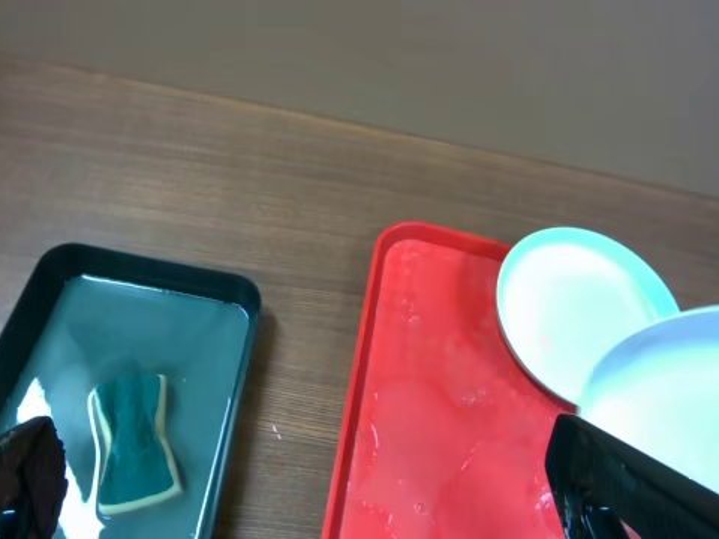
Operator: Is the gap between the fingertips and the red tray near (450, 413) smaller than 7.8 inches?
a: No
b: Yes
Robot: a
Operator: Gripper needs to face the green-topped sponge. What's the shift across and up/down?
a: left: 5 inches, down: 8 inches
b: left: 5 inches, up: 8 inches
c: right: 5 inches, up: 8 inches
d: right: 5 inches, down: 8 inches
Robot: a
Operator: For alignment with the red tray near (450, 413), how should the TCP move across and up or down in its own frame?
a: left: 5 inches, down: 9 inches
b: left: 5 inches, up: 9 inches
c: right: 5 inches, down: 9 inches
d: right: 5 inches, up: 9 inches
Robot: c
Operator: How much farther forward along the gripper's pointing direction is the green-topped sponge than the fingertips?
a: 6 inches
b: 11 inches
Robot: a
